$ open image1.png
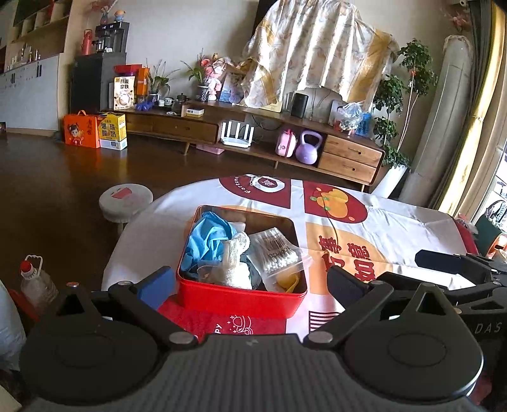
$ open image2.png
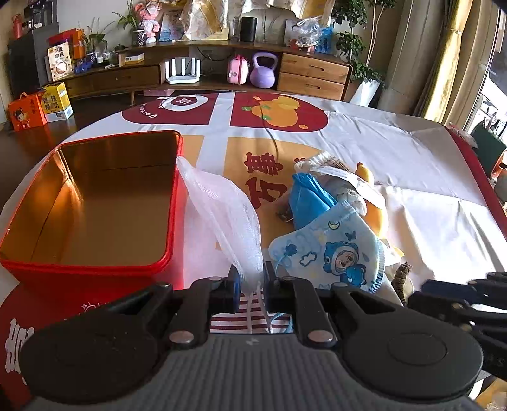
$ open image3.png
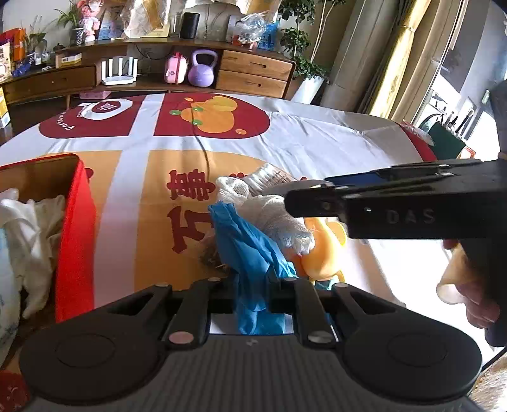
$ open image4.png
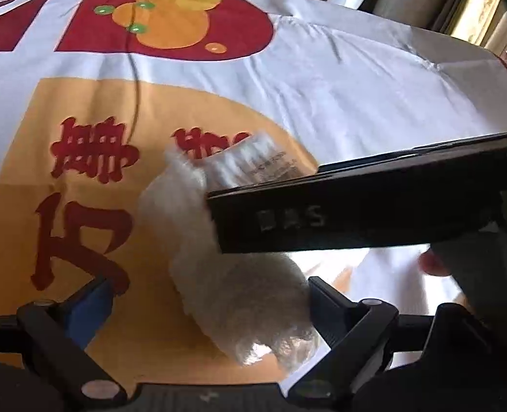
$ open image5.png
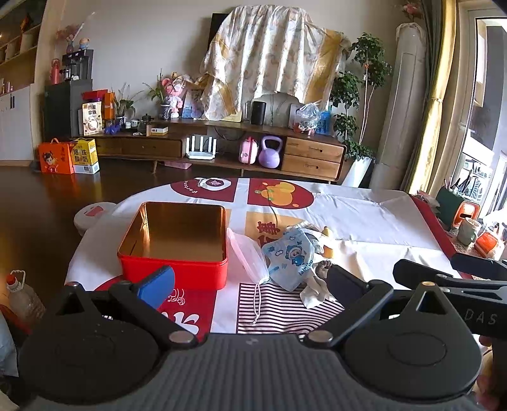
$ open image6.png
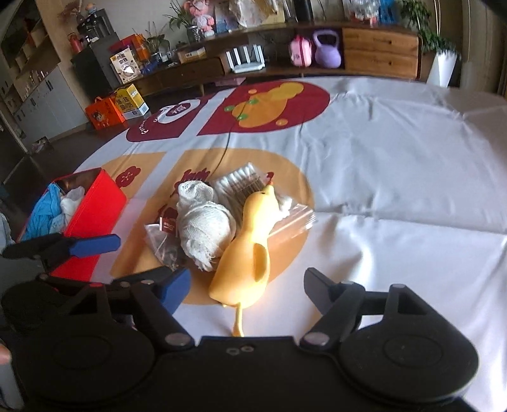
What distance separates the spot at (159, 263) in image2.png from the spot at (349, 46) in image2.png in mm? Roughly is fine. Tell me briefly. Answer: It comes to 1968 mm.
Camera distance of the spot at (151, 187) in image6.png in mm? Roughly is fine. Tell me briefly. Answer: Approximately 326 mm.
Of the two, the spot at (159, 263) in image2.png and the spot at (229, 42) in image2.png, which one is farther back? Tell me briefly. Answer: the spot at (229, 42) in image2.png
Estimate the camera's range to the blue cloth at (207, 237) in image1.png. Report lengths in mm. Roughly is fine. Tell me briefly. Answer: I'd say 378 mm.
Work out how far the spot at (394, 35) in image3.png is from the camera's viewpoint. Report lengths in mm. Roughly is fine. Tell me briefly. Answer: It's roughly 1152 mm from the lens.
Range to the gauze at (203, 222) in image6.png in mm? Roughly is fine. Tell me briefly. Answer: 187 mm, roughly.
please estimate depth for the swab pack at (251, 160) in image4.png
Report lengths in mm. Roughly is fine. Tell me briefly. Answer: Its depth is about 193 mm.
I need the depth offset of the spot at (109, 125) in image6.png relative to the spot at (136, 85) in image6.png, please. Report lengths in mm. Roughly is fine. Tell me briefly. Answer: By about 287 mm.
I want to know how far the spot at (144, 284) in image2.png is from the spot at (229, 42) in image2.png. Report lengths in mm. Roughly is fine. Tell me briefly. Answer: Around 1804 mm, point to point.
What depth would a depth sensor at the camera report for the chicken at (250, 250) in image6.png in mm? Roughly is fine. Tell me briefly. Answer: Its depth is about 180 mm.
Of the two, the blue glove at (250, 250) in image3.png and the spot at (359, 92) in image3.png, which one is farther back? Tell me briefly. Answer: The spot at (359, 92) in image3.png sits farther back.
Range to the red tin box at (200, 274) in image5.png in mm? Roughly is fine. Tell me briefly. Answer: Depth: 359 mm.
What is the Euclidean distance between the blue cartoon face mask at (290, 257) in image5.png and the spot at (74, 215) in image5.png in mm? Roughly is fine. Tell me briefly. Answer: I get 1577 mm.
